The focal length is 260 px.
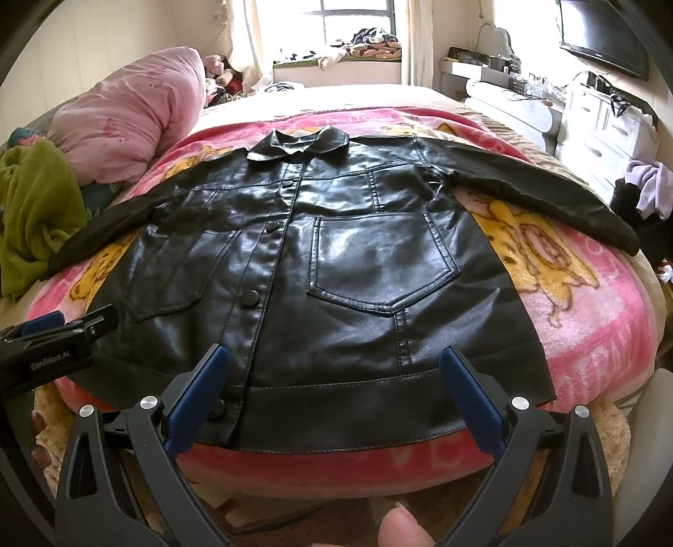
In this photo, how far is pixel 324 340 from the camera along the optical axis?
0.171 meters

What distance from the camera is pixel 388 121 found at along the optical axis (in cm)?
60.7

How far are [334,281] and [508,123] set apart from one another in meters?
1.916

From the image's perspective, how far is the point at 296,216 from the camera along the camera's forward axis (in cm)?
30.4

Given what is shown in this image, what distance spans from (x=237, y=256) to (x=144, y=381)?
0.154m

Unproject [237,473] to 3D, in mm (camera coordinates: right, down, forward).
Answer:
(-62, 126, 120)

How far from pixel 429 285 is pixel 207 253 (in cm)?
22.7

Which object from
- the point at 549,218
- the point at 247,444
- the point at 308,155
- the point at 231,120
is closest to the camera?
the point at 247,444

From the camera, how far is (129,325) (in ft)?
0.624

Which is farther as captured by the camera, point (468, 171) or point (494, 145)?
point (494, 145)

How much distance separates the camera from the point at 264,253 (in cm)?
25.3

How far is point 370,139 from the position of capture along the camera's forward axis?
1.476 feet

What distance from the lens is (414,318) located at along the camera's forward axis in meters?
0.175

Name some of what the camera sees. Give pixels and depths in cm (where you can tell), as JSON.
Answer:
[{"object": "bed", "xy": [378, 95], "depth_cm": 100.1}, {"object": "pink blanket", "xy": [588, 320]}, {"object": "jacket", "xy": [337, 269], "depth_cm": 22.5}, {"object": "rolled pink quilt", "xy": [131, 114]}]

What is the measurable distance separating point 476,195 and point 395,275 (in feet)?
0.727

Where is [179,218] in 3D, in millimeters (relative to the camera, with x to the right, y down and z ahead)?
(-232, -88, 331)

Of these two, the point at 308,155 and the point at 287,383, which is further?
the point at 308,155

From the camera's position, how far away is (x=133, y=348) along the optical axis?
0.563 ft
